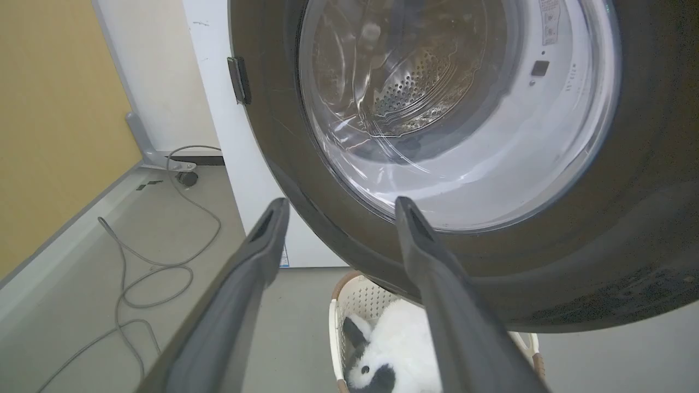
The depth of the spot at (201,256) is 712mm.
The vector from the spot at (201,256) to the spot at (197,95) has a length of 557mm.
Relative to the camera, the spot at (136,354) sits at a depth of 512mm.
Measured in 3D, the distance from the spot at (92,103) to the spot at (181,159) is 328mm.
The spot at (374,301) and the spot at (189,127) differ in depth, and the closer of them is the spot at (374,301).
The actual distance between the spot at (189,127) and the spot at (374,301) is close to 896mm.
Measured from the camera, the spot at (92,103) is 755mm away.
